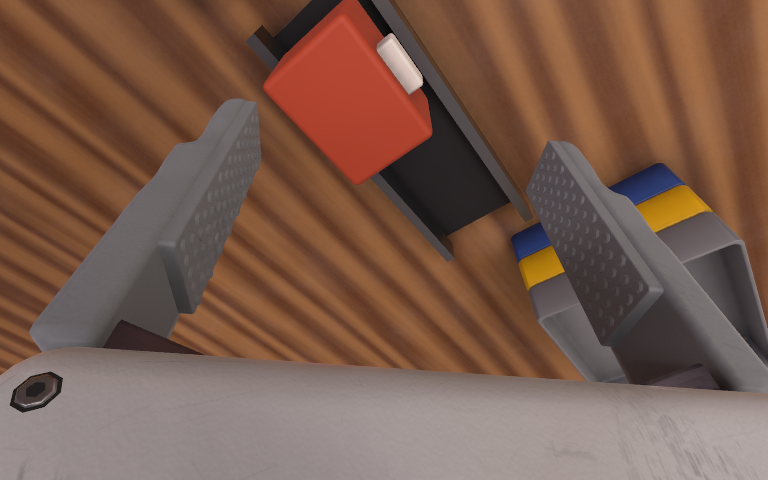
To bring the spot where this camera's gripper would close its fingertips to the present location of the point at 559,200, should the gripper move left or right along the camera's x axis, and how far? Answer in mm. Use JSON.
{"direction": "right", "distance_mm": 49}

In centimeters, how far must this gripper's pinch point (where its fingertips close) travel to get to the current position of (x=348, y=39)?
8.9

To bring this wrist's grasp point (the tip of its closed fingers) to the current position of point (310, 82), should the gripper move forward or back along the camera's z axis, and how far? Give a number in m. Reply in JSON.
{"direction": "forward", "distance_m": 0.068}

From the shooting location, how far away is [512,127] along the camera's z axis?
31.8 cm

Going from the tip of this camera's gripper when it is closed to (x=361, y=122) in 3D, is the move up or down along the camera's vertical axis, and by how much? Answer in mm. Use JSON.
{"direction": "up", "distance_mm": 33}

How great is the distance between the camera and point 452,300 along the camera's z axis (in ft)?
1.483

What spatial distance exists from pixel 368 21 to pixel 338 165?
0.082 metres

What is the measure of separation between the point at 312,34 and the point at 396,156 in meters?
0.079

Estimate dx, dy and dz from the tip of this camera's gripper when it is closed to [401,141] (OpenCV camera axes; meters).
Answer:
(0.004, -0.024, 0.089)

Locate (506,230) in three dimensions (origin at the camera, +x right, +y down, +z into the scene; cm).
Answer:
(11.8, -0.9, 38.5)

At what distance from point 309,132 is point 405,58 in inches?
2.61

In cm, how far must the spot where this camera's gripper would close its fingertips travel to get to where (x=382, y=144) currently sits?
9.4

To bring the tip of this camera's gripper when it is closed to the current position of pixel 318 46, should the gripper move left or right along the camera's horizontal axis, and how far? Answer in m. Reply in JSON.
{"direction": "left", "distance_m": 0.039}

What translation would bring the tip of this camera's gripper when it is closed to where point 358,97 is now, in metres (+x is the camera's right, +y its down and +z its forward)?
(-0.020, -0.044, 0.073)

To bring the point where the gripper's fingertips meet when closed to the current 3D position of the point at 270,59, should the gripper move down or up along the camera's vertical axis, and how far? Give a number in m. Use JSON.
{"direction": "up", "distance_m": 0.085}

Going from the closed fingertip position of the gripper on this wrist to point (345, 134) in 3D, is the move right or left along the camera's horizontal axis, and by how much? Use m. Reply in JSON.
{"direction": "left", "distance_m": 0.029}

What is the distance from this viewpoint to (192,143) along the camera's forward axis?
0.104m

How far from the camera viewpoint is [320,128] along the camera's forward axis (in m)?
0.227

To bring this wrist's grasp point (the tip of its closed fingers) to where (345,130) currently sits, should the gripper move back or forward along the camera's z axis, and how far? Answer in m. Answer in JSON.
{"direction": "forward", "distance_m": 0.085}

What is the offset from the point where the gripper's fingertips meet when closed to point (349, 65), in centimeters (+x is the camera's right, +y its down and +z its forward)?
(-2.4, -5.7, 6.2)
